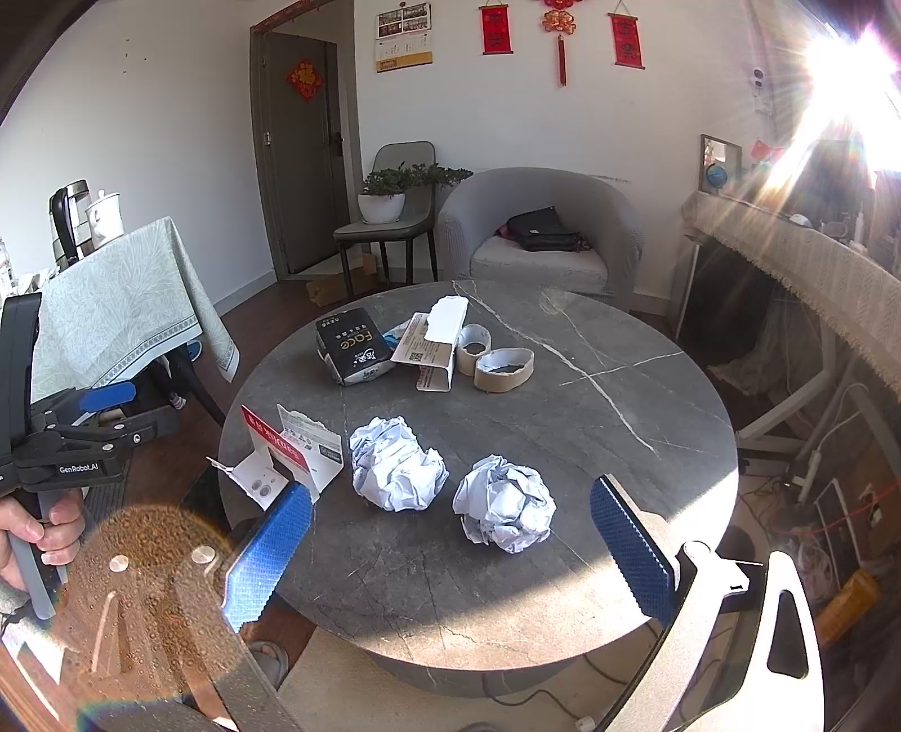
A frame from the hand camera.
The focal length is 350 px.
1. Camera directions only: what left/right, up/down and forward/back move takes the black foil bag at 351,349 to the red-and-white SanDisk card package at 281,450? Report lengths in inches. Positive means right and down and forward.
(-0.8, 2.9, -3.9)
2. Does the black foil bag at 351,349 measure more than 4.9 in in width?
No
